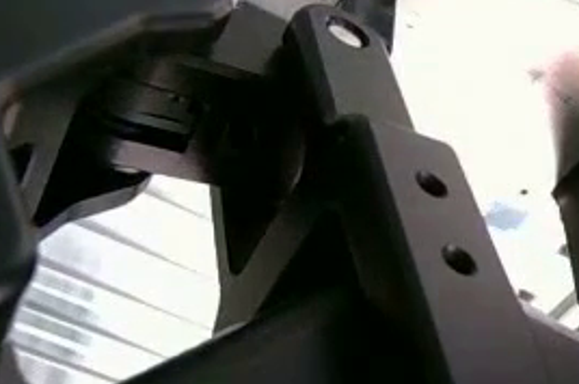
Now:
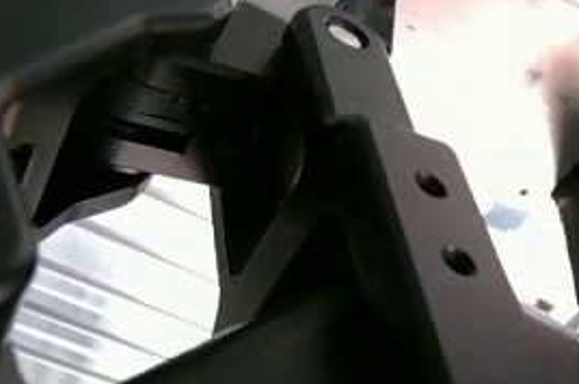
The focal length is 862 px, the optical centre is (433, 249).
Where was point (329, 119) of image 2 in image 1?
on the gripper
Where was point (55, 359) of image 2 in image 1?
[33, 350]
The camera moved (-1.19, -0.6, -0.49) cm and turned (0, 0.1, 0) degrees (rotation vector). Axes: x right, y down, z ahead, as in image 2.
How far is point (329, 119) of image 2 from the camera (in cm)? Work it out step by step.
Match in image 1: it moves with the camera, so can't triangulate
Estimated depth: about 9.7 cm
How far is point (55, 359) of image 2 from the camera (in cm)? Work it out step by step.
Match in image 1: (33, 350)
Lens distortion: small
Corrected for the turn = (33, 350) rotated by (0, -0.1, 0) degrees = (31, 350)
Shift in x = 31 - 55 = -24 px
Pixels from centre = 31 - 433 = -402 px
Depth = (focal length * move right - pixels from centre * move ahead) / shift = (862 * (-1.19) - (-402) * (-0.49)) / (-24) = (-1025.78 - 196.98) / (-24) = -1222.76 / (-24) = 50.9 cm
